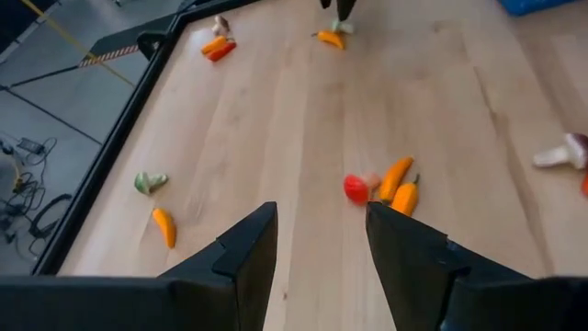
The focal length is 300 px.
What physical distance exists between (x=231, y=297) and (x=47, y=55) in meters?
4.874

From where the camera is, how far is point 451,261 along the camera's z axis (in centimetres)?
6.3

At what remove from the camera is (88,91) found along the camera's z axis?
2652 millimetres

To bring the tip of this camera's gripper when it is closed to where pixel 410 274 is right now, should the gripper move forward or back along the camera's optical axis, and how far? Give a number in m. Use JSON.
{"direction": "back", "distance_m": 0.034}

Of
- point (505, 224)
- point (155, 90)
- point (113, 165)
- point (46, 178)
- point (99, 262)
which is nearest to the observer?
point (505, 224)

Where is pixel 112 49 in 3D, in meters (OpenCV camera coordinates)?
(-1.840, -1.196, 2.952)

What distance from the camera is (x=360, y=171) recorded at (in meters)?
0.294

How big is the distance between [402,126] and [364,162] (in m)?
0.056

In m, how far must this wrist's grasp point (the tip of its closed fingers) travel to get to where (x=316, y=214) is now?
0.177

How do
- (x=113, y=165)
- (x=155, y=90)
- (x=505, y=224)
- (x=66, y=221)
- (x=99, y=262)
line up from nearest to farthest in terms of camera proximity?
(x=505, y=224) → (x=99, y=262) → (x=66, y=221) → (x=113, y=165) → (x=155, y=90)

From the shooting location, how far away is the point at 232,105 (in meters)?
0.425

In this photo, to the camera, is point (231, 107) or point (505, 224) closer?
point (505, 224)

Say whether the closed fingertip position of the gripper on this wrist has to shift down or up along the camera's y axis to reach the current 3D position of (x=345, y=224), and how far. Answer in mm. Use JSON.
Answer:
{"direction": "down", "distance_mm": 31}

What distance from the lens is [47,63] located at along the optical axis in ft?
11.309

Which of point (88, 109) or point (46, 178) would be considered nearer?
point (46, 178)

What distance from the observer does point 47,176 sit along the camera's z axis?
210.6 centimetres

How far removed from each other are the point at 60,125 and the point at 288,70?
112.48 inches

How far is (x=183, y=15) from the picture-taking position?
62.2 cm

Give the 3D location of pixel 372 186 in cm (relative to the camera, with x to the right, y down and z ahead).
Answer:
(6.9, 1.6, 27.1)

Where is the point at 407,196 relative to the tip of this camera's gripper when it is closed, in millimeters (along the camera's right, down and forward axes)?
(84, 4, 142)

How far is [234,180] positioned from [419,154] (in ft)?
0.653

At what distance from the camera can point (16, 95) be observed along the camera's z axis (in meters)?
3.158

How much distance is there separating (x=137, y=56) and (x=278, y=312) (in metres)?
3.009

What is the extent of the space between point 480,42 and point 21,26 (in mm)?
5577

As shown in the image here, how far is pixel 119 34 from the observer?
3.113 m

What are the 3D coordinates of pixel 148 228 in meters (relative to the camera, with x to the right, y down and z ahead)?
(-0.174, 0.070, 0.348)

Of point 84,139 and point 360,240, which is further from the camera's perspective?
point 84,139
